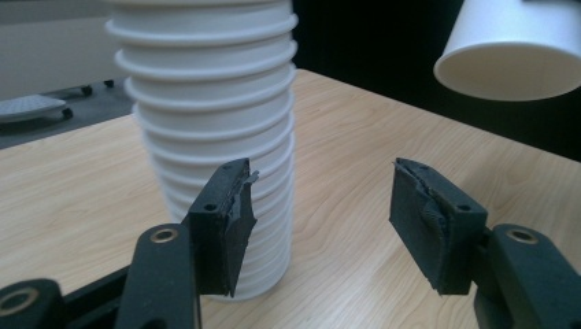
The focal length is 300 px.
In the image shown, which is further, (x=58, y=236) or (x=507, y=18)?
(x=58, y=236)

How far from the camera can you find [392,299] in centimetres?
22.4

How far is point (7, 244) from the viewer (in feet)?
0.830

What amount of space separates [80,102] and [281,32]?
2.128 metres

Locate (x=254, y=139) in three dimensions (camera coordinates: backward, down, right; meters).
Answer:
(-0.151, -0.013, -0.019)

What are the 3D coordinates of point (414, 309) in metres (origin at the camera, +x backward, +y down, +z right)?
(-0.218, 0.106, 0.091)

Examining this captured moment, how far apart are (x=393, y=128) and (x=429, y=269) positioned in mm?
396

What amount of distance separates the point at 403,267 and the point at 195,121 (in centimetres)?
20.5

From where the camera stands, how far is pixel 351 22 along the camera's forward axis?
123.5 centimetres

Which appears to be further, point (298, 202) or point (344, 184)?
point (344, 184)

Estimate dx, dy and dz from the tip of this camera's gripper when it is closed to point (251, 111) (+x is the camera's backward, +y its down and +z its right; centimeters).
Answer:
(-2.9, -3.3, -2.8)

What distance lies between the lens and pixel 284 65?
14.6 centimetres

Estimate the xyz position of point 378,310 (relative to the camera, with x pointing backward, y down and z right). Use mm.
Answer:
(-216, 107, 64)

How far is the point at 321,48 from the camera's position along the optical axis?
1.459 metres

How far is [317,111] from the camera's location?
1.592ft

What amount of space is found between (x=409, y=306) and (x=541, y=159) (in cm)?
31.9

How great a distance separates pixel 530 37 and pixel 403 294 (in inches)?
7.51

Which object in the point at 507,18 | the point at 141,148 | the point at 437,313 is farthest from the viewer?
the point at 141,148

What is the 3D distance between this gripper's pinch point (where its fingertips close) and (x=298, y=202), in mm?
197

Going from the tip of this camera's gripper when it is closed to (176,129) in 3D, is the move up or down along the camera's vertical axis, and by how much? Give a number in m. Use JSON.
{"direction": "up", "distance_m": 0.024}

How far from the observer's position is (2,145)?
1.400 metres

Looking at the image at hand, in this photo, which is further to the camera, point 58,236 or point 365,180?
point 365,180

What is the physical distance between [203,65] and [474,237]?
114mm

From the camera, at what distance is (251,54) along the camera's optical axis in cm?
13.0

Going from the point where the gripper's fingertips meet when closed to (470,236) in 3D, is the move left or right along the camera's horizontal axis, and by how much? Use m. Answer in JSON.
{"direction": "right", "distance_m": 0.033}

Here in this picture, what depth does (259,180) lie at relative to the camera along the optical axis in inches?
6.50

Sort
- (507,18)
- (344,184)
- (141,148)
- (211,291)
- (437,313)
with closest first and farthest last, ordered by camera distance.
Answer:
1. (211,291)
2. (507,18)
3. (437,313)
4. (344,184)
5. (141,148)
